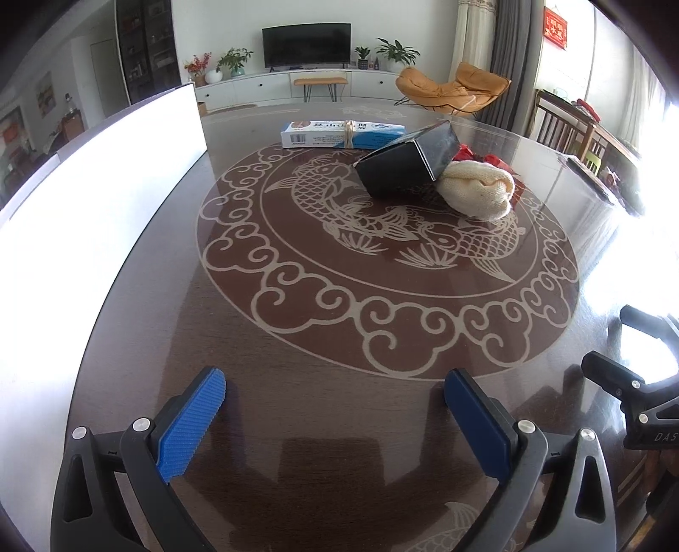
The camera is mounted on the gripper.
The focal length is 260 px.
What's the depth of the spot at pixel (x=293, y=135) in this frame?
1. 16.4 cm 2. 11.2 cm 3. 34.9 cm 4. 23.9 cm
4
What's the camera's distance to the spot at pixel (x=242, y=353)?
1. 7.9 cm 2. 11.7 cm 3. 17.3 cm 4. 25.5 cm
2
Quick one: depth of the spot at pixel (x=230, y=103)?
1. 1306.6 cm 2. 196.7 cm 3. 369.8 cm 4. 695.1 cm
2
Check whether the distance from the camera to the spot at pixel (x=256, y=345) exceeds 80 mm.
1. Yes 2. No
1
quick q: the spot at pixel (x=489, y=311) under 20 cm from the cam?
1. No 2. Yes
2
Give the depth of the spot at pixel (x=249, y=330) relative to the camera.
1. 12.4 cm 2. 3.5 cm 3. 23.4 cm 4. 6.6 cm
1
